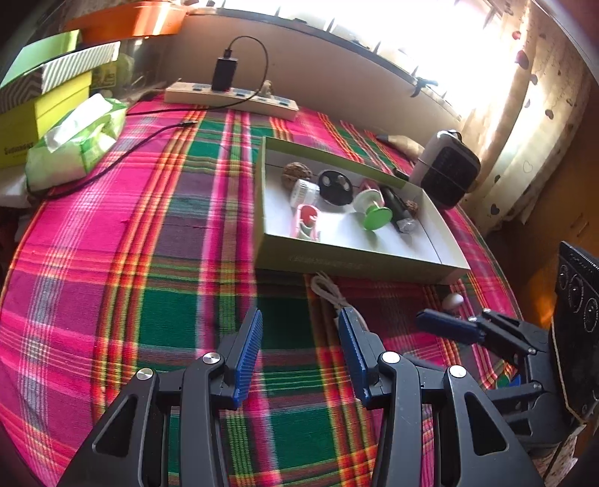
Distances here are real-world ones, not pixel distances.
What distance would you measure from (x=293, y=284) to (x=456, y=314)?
0.657 feet

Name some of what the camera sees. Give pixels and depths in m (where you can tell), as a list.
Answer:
- coiled white cable [328, 289]
- shallow green box [359, 259]: 0.166 m
- plaid cloth [157, 262]: 0.139 m
- black disc [335, 185]: 0.239 m

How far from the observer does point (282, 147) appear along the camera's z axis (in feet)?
0.764

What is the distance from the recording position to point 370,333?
0.094 meters

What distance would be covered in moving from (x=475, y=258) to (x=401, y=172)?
217 millimetres

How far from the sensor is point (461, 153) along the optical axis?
295 mm

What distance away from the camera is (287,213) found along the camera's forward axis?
0.692 feet

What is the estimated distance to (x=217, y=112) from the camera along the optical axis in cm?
32.2

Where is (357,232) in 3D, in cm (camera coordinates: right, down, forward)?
(6.0, -2.3, 23.2)

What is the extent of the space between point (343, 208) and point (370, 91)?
504 mm

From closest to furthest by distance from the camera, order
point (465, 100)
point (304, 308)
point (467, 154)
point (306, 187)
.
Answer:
1. point (304, 308)
2. point (306, 187)
3. point (467, 154)
4. point (465, 100)

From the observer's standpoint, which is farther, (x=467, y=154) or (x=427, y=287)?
(x=467, y=154)

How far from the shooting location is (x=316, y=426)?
0.364 ft

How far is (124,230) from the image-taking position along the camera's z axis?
0.141 m

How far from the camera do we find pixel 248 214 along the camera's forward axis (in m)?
0.196

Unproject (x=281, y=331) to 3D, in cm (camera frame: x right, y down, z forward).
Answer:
(-1.2, 4.9, 14.3)

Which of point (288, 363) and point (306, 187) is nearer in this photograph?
point (288, 363)

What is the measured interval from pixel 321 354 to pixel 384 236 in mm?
159
